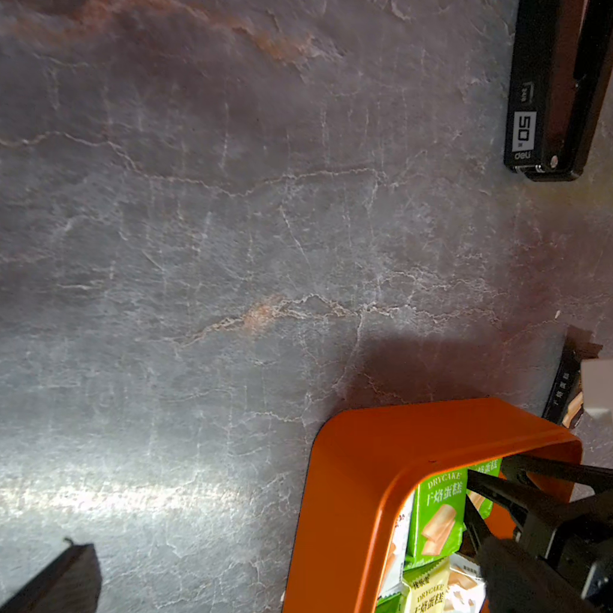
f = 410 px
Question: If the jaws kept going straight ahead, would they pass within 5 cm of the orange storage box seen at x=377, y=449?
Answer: no

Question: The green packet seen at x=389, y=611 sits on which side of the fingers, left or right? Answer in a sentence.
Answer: Horizontally, the green packet seen at x=389, y=611 is offset from the gripper to the right.

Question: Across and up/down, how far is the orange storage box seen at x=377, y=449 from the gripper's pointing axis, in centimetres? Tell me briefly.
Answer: Go 4.2 cm to the right and 4.7 cm down.

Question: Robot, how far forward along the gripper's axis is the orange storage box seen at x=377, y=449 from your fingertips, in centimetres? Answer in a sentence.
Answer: Along the tool axis, the orange storage box seen at x=377, y=449 sits beyond the tool tip by 8.9 cm.

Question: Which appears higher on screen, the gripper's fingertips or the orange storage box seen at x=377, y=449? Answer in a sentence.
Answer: In the shot, the orange storage box seen at x=377, y=449 appears higher than the gripper's fingertips.

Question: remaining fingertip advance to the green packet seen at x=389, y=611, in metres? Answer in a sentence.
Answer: Looking down the gripper's axis, the fingertips are behind the green packet seen at x=389, y=611 by 0.086 m.

